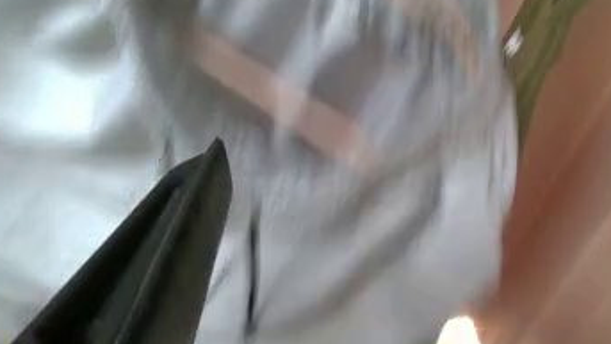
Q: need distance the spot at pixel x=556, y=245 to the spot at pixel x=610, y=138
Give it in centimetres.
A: 24.0 centimetres
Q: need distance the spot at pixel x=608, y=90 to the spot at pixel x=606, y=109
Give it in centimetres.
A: 3.0 centimetres
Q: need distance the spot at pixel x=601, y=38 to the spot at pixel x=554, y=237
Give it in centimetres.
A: 36.4 centimetres
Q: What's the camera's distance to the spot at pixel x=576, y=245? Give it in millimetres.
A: 906 millimetres
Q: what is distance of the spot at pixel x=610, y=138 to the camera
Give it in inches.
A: 30.1 inches
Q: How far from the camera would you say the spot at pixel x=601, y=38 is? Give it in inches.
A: 27.3 inches
